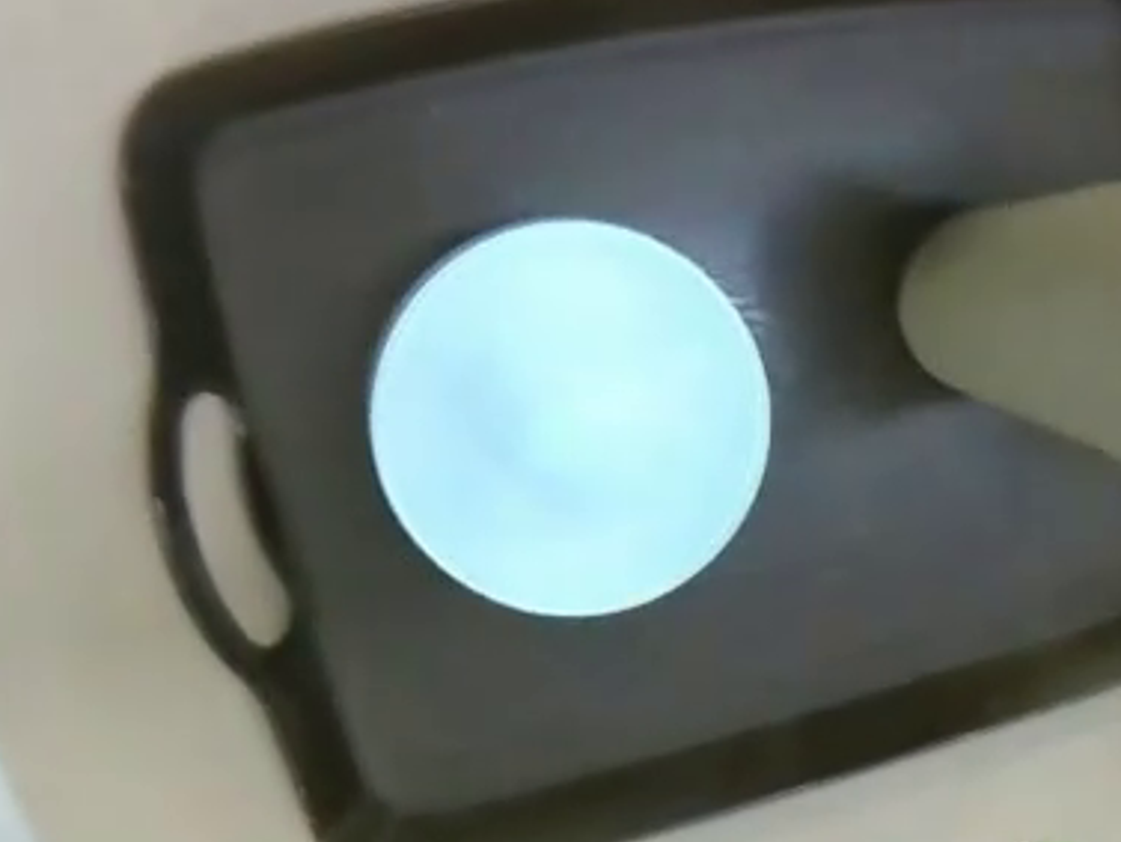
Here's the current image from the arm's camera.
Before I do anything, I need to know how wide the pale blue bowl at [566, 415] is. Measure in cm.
Roughly 12.0 cm.
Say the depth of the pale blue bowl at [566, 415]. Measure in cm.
31.6 cm.
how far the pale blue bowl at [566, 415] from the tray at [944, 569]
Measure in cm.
It comes to 18.9 cm.
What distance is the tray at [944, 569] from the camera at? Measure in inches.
I'd say 17.1 in.
